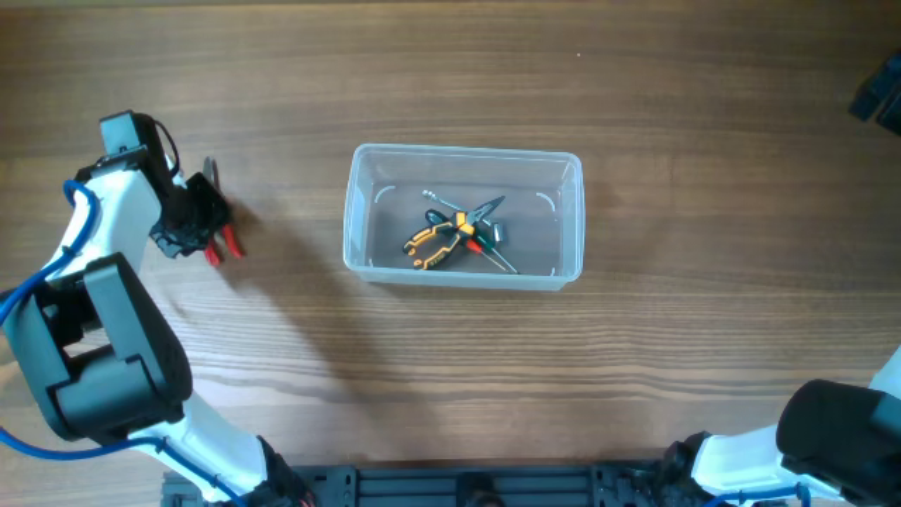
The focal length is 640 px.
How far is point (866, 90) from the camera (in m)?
0.600
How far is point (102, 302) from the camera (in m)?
0.462
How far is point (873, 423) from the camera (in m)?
0.396
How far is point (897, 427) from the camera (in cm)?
39.3
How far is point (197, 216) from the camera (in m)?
0.794
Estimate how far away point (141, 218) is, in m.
0.601
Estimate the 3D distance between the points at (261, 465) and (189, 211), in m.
0.311
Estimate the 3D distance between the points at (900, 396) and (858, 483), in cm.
9.1
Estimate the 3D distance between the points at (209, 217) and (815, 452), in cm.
69.8
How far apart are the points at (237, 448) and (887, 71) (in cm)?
71.7
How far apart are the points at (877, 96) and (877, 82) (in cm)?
1.3
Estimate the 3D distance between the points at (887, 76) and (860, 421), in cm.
35.9
